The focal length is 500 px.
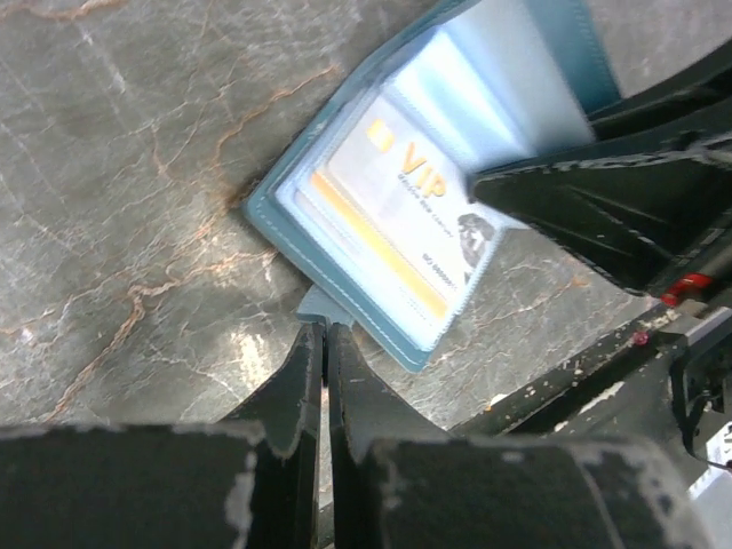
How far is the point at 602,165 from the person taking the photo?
18.1 centimetres

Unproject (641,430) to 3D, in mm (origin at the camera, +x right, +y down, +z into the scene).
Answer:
(180, 103, 335)

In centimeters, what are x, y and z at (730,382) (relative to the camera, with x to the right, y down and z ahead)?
(26.2, 7.8, 37.2)

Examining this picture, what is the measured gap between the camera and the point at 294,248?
0.178 m

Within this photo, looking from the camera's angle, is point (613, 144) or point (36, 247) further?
point (613, 144)

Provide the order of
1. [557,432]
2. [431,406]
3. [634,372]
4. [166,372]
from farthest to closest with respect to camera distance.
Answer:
[634,372] > [557,432] > [431,406] > [166,372]

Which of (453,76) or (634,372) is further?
(634,372)

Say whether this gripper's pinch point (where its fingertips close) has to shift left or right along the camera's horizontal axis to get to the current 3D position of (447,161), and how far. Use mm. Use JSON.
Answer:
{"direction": "right", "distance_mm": 46}

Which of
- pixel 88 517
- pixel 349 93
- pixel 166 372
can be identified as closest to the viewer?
pixel 88 517

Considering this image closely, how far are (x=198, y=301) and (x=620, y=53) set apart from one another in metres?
0.275

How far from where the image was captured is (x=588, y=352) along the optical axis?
0.999 feet

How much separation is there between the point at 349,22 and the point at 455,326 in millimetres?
142

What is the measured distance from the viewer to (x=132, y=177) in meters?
0.158

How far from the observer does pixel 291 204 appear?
173 millimetres

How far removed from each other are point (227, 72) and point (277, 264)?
0.234 ft

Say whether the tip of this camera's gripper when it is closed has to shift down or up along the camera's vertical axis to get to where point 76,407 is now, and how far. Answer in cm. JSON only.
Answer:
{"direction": "down", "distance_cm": 2.4}

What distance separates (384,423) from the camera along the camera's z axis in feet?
0.255

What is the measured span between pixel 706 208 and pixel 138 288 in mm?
194

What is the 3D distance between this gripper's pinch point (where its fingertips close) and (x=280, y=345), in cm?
4.9

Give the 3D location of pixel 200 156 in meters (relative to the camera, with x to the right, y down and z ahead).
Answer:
(-0.058, -0.041, 0.169)

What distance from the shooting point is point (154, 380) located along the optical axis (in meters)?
0.166

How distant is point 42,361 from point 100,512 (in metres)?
0.146

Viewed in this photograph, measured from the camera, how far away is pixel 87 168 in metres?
0.150

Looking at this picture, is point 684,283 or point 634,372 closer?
point 684,283

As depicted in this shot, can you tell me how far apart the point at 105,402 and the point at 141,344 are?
0.022 meters

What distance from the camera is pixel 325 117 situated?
18.9 centimetres

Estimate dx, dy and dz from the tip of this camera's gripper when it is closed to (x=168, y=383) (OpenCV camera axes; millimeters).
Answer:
(-58, 19, 20)
